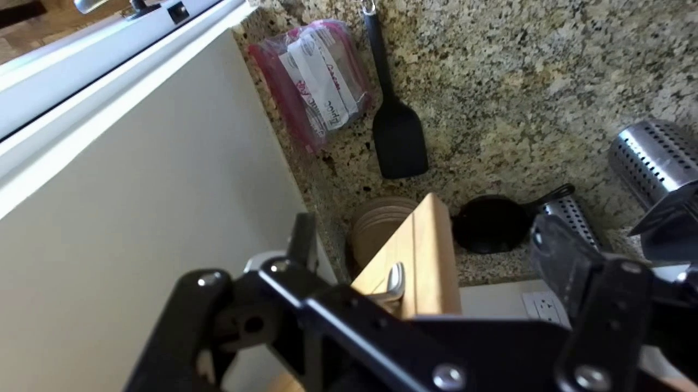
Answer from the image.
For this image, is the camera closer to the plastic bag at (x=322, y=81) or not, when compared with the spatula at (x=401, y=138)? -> yes
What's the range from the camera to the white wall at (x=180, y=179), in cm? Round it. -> 43 cm
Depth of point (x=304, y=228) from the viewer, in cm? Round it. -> 14 cm
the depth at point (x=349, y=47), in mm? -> 654 mm
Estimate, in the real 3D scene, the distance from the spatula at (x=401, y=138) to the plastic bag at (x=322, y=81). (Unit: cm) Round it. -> 21 cm
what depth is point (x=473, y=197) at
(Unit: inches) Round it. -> 34 in
